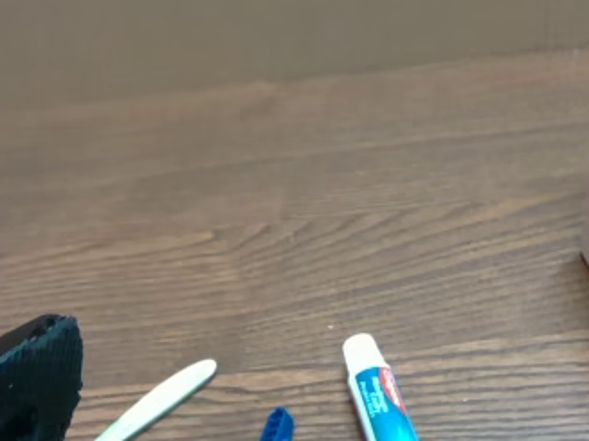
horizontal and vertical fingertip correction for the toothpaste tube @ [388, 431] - right: 1 centimetre / down: 14 centimetres
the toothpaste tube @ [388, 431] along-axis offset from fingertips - 9 centimetres
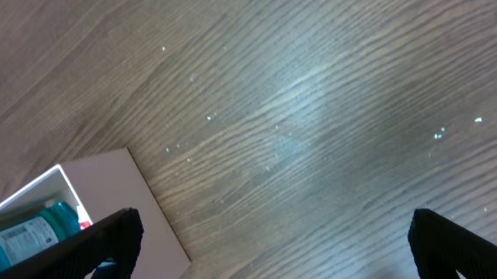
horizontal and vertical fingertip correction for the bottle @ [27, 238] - left: 31 centimetres / down: 21 centimetres
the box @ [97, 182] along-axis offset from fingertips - 19 centimetres
